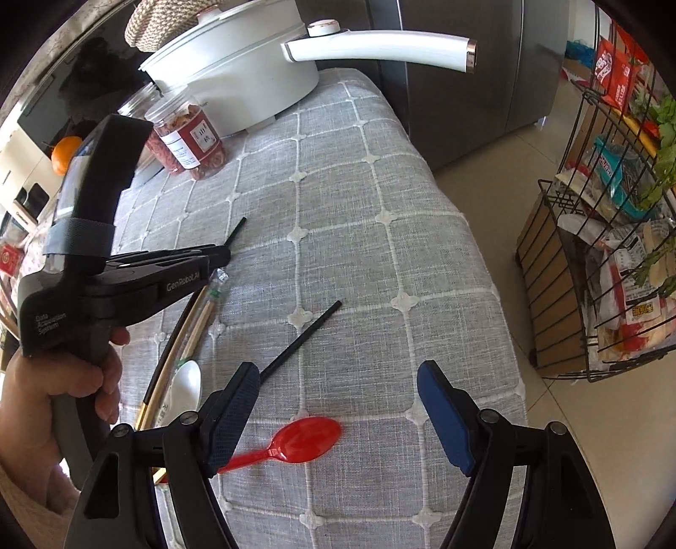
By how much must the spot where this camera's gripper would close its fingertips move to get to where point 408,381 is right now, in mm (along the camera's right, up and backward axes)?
(40, -14, -17)

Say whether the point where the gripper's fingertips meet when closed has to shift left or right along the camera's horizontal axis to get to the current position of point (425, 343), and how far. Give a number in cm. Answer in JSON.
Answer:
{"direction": "right", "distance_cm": 5.1}

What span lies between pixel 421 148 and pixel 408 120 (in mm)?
87

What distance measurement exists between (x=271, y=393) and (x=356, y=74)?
447 millimetres

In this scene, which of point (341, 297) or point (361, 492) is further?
point (341, 297)

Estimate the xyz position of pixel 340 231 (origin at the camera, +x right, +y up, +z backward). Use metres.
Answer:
(0.000, 0.050, -0.196)

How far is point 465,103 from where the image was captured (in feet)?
1.272

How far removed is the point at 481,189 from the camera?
530mm

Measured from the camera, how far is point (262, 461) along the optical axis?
0.475 ft

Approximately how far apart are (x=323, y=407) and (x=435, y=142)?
0.536m

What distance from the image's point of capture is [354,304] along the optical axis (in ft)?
0.566

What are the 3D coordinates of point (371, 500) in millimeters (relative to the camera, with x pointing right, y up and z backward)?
(19, -123, -121)

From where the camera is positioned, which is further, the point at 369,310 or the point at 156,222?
the point at 156,222

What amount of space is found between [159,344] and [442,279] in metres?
0.245

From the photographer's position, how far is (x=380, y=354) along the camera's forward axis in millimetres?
157

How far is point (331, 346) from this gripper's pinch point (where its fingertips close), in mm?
37

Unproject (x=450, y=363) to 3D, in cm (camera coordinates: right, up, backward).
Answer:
(6.7, -4.0, -14.3)

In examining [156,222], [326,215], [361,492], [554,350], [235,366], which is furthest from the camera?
[554,350]

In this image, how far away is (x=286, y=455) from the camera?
0.133 m

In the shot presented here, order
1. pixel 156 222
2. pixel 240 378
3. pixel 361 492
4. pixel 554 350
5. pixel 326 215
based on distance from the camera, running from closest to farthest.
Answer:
pixel 240 378 → pixel 361 492 → pixel 326 215 → pixel 156 222 → pixel 554 350

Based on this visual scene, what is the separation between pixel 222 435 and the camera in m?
0.070

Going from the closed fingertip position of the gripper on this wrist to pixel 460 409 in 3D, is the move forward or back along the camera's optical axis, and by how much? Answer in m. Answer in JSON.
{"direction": "back", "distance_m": 0.054}

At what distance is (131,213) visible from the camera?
0.294 meters

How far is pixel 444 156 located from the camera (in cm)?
50.7

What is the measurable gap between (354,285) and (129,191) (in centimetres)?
45.2

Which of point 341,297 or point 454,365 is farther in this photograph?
point 341,297

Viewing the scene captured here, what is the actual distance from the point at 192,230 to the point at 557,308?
1.588 feet
